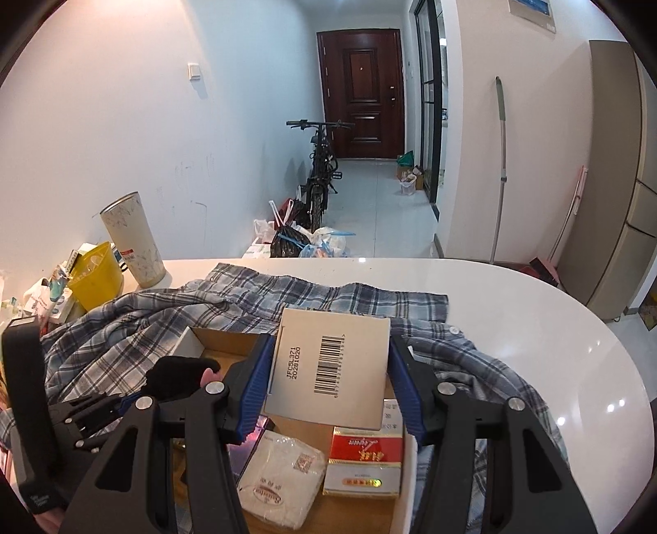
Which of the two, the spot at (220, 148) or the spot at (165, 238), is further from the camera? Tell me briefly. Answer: The spot at (220, 148) is further away.
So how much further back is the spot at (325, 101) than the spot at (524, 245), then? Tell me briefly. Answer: Estimated 193.9 cm.
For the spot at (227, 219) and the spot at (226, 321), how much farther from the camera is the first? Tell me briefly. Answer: It's 102.3 cm farther away.
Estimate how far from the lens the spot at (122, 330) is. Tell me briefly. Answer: Looks like 26.5 cm.
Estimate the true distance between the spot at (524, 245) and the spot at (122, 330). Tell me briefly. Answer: It comes to 181.4 cm.
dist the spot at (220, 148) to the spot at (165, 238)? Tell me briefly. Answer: Around 61.2 cm, point to point.
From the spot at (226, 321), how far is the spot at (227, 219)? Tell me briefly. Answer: That's roughly 117.1 cm.
